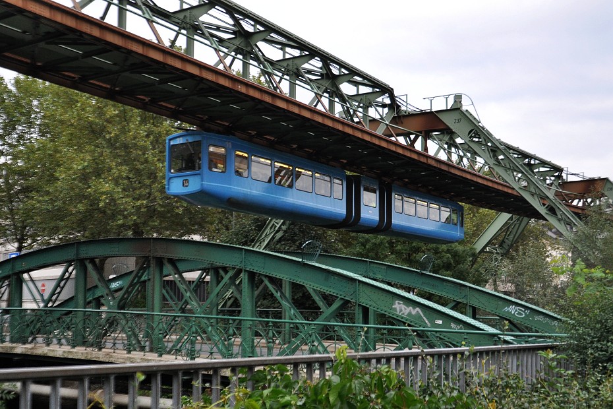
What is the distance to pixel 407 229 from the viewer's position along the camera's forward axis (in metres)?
32.7

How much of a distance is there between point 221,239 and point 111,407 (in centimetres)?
3619

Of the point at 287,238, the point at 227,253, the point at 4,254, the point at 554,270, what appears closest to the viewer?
the point at 554,270

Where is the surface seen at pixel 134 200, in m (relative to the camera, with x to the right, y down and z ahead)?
(-9.67, -0.20, 39.50)

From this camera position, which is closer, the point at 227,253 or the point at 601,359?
the point at 601,359

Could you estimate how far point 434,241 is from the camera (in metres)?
35.7

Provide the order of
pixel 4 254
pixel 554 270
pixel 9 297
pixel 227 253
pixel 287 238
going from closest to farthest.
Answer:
pixel 554 270 < pixel 227 253 < pixel 9 297 < pixel 287 238 < pixel 4 254

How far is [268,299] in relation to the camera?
3581 centimetres

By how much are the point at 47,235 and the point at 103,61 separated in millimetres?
26289

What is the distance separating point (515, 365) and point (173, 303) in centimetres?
1517

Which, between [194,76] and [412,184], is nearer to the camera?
[194,76]

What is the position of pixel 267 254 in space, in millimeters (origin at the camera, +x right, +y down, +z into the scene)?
(-1187, 1507, 21328)

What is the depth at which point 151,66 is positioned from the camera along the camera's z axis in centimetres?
1834

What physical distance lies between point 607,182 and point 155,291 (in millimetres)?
30351

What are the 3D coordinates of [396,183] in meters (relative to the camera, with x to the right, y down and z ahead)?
(4.29, -0.99, 33.62)

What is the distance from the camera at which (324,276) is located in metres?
20.2

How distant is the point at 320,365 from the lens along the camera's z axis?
604cm

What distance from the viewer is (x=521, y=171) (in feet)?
116

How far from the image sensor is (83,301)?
86.8 ft

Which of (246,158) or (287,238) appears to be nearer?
(246,158)

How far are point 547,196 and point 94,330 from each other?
23.3 m

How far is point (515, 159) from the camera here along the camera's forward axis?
116 ft

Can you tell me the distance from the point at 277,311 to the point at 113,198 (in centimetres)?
1183
